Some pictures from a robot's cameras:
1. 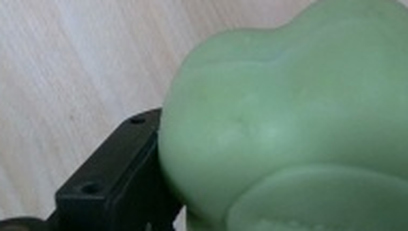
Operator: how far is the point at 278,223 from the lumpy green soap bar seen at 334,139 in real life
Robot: 0.019 m
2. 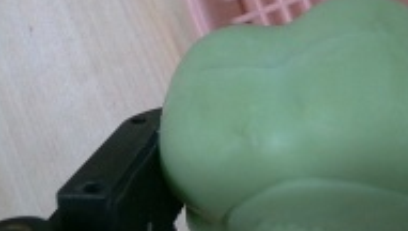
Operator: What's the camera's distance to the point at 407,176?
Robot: 0.065 m
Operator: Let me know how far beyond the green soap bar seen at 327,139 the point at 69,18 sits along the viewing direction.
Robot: 0.139 m
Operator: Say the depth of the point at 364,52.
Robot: 0.067 m
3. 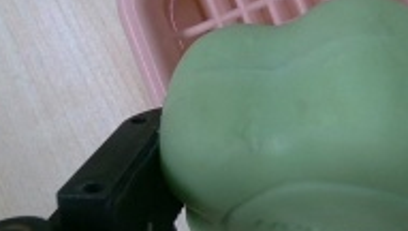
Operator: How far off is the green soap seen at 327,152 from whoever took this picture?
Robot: 0.065 m
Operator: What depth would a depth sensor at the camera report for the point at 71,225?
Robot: 0.071 m
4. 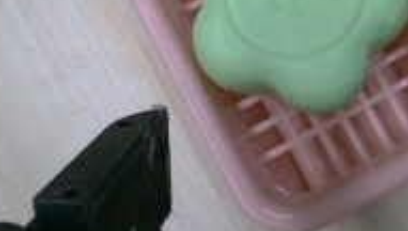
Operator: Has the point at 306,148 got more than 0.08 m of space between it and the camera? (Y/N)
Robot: Y
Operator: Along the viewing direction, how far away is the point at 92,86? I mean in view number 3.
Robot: 0.175 m
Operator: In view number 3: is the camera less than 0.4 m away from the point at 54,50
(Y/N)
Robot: Y
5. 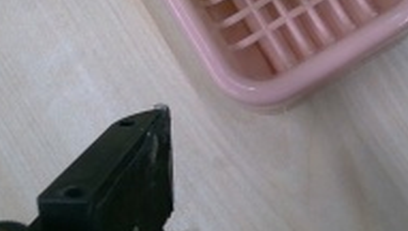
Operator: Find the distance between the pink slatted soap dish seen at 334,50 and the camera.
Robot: 0.147 m
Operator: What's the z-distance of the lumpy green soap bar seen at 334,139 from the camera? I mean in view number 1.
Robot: 0.064 m
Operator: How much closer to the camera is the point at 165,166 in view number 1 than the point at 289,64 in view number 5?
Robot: 0.084 m
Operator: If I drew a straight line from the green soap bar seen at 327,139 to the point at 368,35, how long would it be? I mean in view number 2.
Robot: 0.018 m
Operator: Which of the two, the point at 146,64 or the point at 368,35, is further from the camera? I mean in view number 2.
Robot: the point at 146,64
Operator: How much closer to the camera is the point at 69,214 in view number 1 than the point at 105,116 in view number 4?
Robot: 0.119 m
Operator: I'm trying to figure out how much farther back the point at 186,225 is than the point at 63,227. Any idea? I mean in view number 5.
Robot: 0.122 m
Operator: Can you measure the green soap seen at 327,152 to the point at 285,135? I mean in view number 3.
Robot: 0.007 m
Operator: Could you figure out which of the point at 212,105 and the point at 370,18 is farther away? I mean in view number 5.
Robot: the point at 212,105
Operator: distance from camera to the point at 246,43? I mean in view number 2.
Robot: 0.079 m
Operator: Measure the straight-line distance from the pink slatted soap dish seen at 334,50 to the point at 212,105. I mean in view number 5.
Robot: 0.059 m
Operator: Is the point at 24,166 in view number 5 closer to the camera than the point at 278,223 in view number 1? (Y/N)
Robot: N
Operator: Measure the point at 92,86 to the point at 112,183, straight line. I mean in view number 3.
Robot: 0.108 m
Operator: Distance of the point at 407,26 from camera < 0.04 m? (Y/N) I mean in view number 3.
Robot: N
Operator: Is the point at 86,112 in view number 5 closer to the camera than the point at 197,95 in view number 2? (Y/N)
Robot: N
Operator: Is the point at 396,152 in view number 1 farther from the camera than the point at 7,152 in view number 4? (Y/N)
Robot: N
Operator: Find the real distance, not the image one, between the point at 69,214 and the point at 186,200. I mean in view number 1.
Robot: 0.020 m
